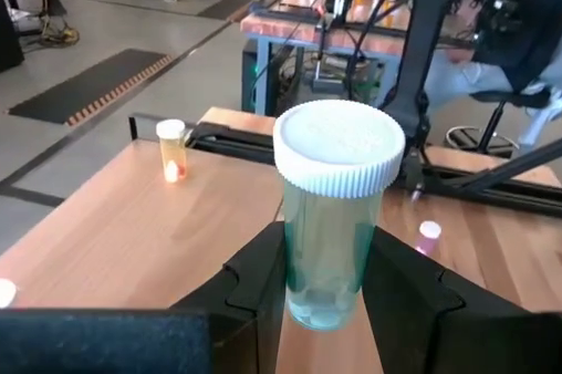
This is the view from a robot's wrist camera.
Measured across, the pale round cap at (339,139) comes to 2.6cm.
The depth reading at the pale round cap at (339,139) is 7.6cm.
